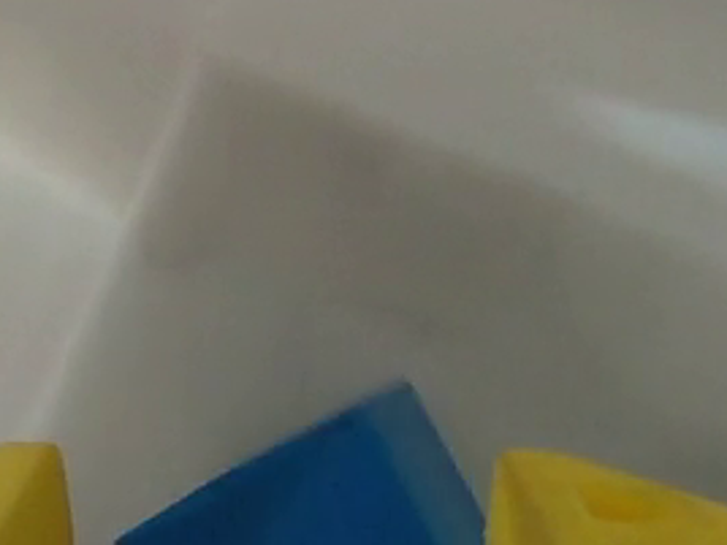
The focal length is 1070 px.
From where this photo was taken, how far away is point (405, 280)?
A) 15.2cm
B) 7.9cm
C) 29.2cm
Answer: A
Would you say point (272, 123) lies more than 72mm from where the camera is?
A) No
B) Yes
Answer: B
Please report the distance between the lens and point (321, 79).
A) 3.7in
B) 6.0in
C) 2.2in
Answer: B
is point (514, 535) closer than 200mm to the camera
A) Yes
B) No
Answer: A
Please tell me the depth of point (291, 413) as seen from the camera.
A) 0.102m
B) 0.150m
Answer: B
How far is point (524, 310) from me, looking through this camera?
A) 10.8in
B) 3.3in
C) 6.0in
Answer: C
